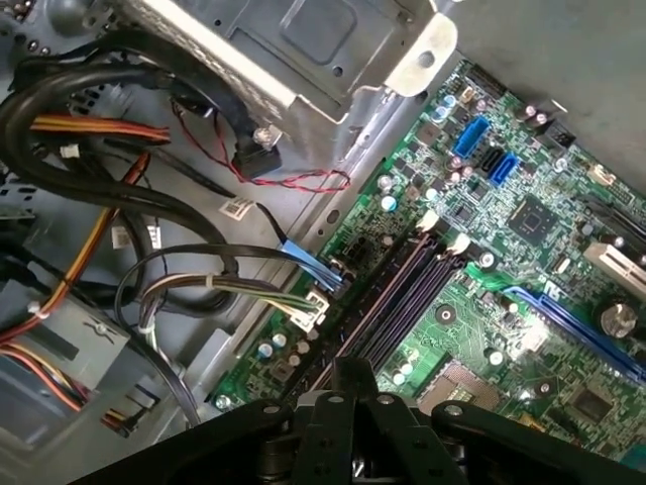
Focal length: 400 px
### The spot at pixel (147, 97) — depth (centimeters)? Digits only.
22.8

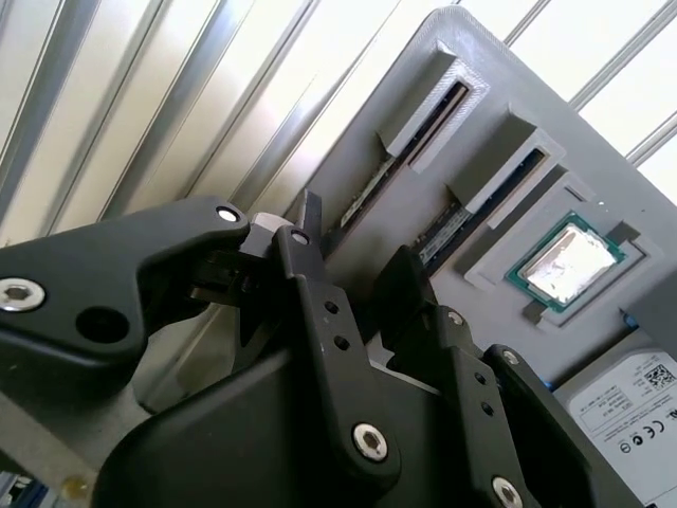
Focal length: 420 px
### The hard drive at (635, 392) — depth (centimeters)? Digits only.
18.9

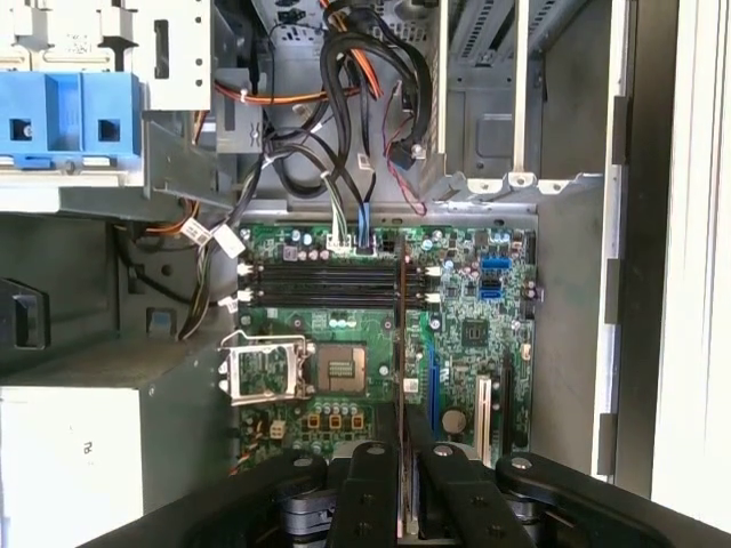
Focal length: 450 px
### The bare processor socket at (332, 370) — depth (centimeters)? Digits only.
37.5

